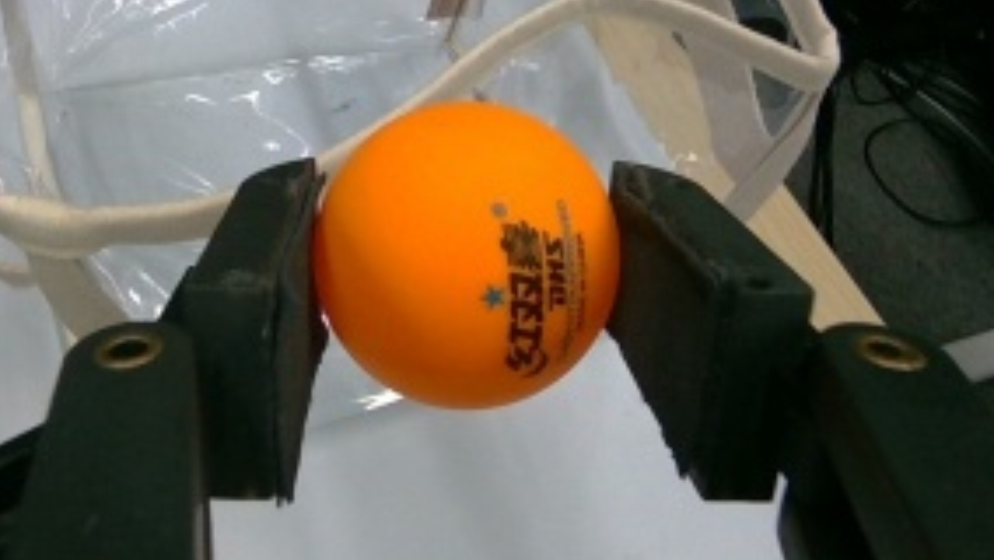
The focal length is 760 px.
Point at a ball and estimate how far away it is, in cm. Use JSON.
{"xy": [467, 250], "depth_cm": 8.2}
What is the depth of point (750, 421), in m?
0.075
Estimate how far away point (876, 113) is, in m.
1.587
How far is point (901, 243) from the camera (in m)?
1.395
